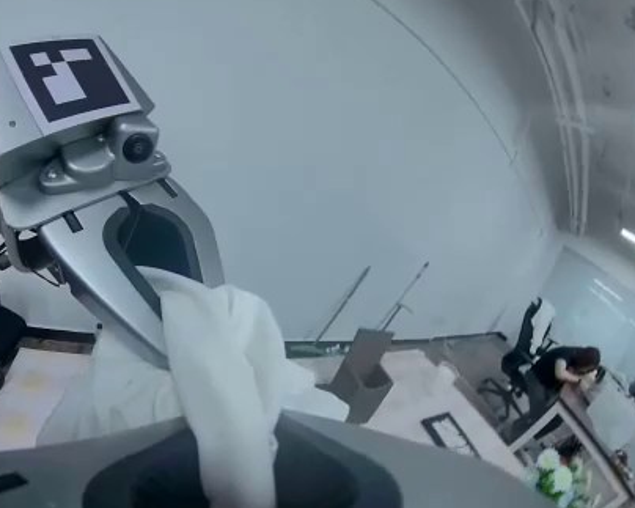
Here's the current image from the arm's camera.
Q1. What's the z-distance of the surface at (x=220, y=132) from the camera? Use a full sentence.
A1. Measured from the camera, the surface at (x=220, y=132) is 87 centimeters away.

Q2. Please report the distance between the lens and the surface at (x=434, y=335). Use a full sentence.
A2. The surface at (x=434, y=335) lies at roughly 262 centimeters from the camera.

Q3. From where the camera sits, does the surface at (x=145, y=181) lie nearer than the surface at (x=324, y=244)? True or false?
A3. true

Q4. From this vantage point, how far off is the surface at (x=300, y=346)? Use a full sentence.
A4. In this image, the depth of the surface at (x=300, y=346) is roughly 152 centimeters.

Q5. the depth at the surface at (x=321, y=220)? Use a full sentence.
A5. The picture puts the surface at (x=321, y=220) at a depth of 128 centimeters.

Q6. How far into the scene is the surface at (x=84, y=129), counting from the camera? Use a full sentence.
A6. Along the camera's viewing axis, the surface at (x=84, y=129) is 7 centimeters out.

